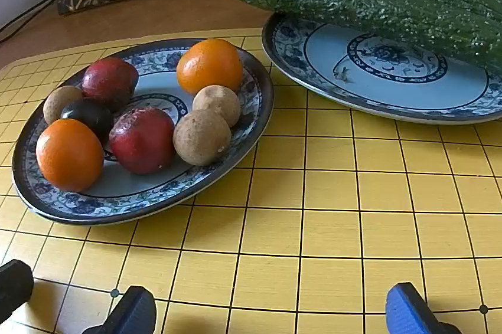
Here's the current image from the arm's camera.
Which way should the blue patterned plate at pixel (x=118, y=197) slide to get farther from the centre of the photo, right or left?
Left.
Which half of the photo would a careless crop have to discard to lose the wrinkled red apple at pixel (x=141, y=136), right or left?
Left.
